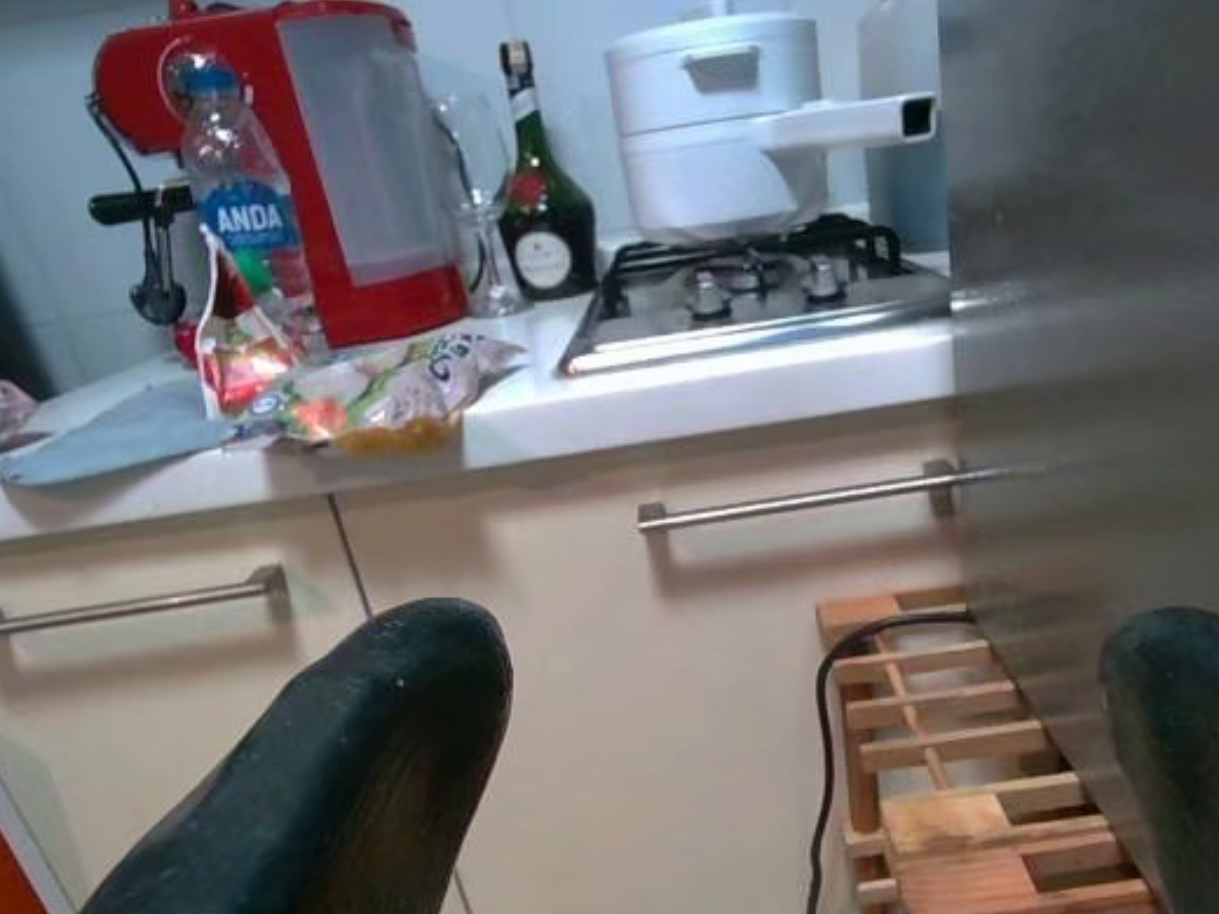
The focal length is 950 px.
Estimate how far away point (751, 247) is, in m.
0.835
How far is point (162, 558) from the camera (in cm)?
58.5
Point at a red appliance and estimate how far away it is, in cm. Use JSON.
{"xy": [329, 69], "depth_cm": 78.1}
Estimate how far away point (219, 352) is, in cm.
58.7
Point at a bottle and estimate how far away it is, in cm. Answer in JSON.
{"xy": [240, 183], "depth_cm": 62.4}
